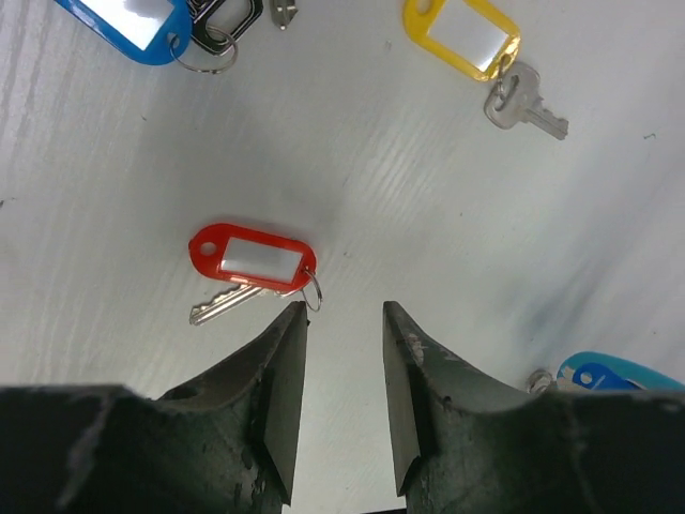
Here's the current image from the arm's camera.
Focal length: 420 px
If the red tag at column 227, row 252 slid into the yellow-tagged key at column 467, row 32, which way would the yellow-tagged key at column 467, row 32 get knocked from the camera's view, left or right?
Right.

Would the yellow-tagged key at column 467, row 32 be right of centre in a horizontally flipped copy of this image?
No.

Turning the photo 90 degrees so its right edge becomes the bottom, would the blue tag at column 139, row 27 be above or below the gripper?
Above.

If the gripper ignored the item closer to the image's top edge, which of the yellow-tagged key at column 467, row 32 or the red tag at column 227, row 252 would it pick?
The red tag.

